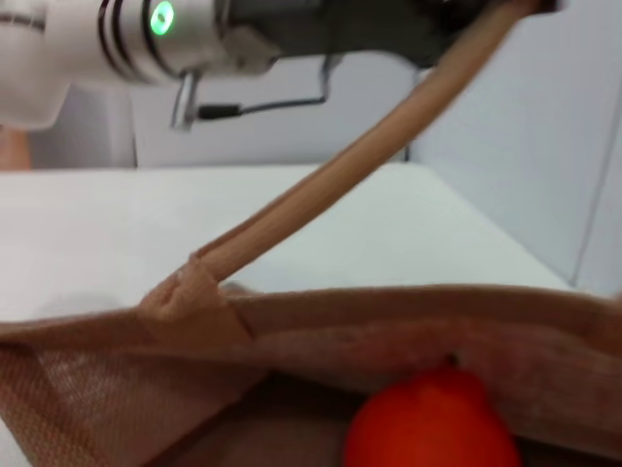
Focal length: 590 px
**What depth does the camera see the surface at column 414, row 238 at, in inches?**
26 in or so.

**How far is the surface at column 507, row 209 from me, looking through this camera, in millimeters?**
The depth is 653 mm.

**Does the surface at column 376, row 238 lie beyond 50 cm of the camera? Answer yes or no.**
yes

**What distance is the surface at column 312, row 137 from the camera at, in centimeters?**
Looks like 86 cm.

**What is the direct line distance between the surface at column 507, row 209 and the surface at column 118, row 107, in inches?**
Approximately 21 in.

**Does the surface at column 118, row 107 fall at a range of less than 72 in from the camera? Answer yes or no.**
yes

